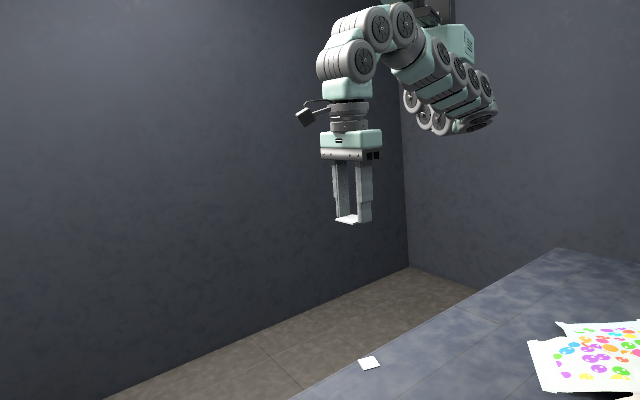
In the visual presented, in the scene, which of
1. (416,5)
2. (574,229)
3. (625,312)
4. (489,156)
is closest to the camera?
(625,312)

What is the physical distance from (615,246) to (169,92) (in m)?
2.39

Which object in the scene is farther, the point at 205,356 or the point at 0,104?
the point at 205,356

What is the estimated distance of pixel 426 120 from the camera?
43.43 inches

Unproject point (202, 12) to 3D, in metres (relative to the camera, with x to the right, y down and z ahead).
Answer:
(-0.614, -0.980, 2.000)

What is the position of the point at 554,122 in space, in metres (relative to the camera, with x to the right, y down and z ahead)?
(1.247, -0.412, 2.035)

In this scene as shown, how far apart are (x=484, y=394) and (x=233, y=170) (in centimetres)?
180.5

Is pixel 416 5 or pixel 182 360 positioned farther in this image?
pixel 182 360

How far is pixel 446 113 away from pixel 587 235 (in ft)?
5.38

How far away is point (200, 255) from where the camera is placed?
2148 millimetres

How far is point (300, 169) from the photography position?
2.46 m

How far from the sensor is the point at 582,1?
1825 millimetres

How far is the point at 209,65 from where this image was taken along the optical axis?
205.2 cm

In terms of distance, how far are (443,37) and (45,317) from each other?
79.31 inches

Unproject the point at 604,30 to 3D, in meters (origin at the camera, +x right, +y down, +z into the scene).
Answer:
(1.323, -0.788, 1.779)

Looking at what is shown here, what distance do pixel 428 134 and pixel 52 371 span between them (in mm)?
2574

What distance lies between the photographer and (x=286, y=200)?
242.4 centimetres

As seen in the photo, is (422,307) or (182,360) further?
(422,307)

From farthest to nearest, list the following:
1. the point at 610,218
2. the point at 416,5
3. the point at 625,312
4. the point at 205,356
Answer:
the point at 205,356
the point at 610,218
the point at 416,5
the point at 625,312

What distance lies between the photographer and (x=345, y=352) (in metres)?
2.12

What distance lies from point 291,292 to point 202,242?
28.05 inches

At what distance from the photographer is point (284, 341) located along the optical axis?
228.6 cm

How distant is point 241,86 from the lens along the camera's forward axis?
85.33 inches
